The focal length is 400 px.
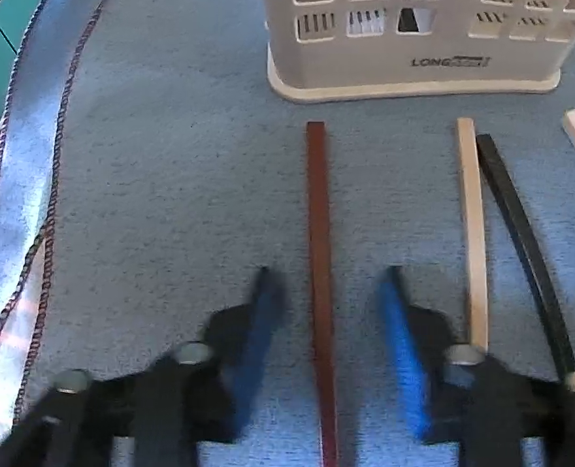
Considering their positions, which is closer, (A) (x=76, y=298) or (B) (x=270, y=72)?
(A) (x=76, y=298)

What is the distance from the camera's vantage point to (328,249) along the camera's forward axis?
132 mm

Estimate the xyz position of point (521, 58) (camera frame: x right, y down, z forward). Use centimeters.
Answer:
(9.3, -6.8, 12.9)

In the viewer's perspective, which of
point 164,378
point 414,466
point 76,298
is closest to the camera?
point 164,378

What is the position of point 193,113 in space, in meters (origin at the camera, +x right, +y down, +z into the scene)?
(-0.039, -0.047, 0.153)

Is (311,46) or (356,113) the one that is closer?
(311,46)

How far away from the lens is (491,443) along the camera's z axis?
0.183 ft

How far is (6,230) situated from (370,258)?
0.149 metres

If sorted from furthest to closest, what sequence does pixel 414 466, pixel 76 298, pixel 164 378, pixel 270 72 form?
pixel 270 72 → pixel 76 298 → pixel 414 466 → pixel 164 378

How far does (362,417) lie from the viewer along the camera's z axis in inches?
4.59

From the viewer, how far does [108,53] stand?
0.160 metres

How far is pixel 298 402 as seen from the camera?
119 millimetres

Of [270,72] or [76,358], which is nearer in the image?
[76,358]

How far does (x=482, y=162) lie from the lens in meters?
0.137

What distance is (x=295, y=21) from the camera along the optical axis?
0.116 m

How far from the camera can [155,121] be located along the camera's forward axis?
152 mm

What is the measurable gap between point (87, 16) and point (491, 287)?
8.97 inches

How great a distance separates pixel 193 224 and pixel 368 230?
0.200ft

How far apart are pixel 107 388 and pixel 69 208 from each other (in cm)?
8.7

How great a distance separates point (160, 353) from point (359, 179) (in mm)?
92

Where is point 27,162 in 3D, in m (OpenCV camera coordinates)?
(-0.117, -0.027, 0.150)

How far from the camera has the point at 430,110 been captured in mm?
148

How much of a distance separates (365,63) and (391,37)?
15 millimetres
